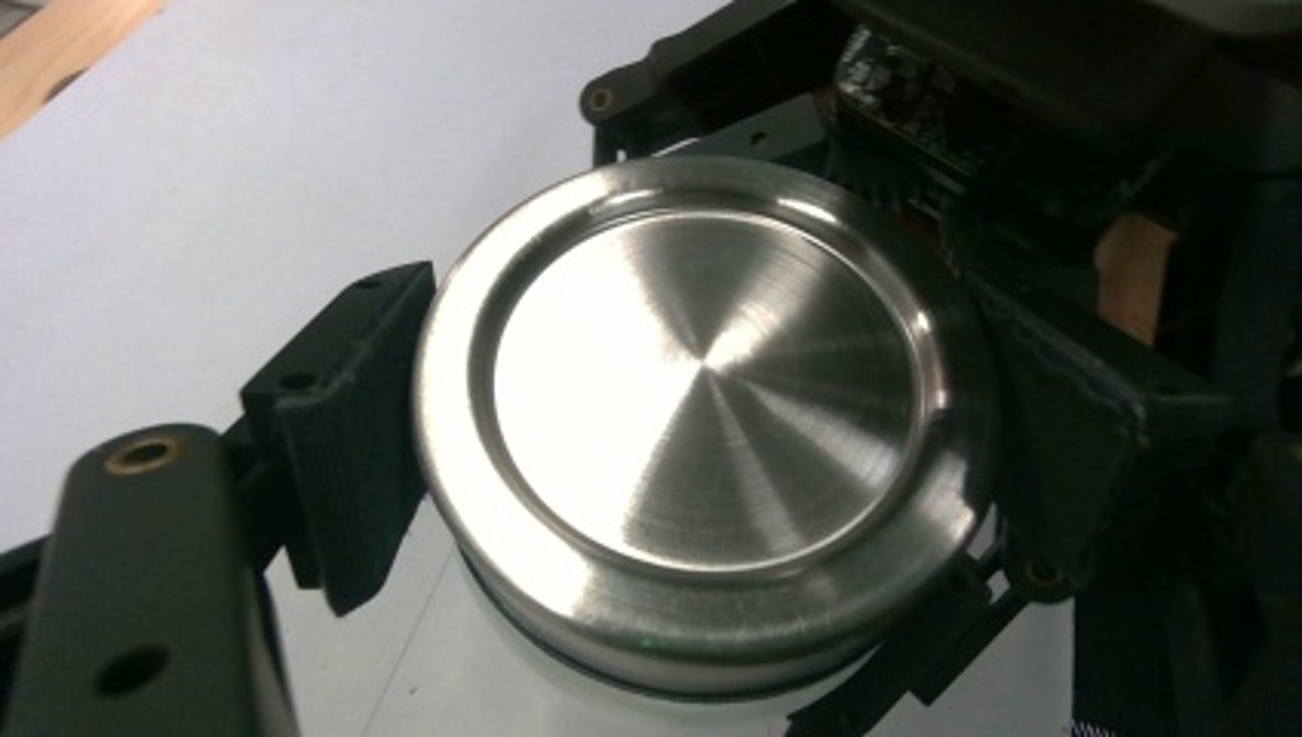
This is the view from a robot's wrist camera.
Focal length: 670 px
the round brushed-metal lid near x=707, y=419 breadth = 72mm
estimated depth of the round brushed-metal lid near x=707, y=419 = 84mm
